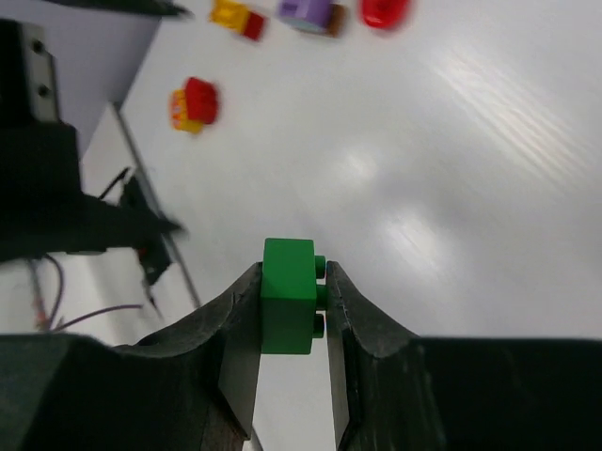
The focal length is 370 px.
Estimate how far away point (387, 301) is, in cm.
35.4
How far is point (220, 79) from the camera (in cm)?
52.3
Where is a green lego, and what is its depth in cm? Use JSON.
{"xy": [292, 293], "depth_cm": 12.6}
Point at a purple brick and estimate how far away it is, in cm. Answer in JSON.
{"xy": [312, 21], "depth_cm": 37.0}
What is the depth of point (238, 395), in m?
0.09
